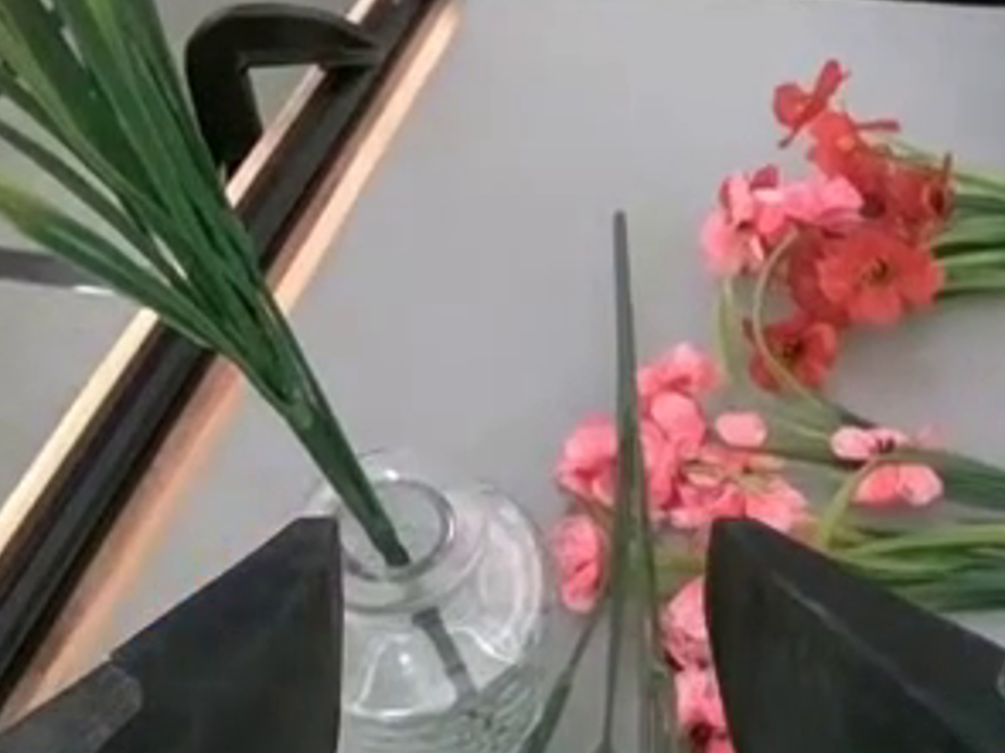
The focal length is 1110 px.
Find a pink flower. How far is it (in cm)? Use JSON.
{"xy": [574, 540], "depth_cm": 35.3}
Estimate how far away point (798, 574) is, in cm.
9.1
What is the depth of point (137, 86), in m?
0.152
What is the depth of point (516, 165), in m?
0.497
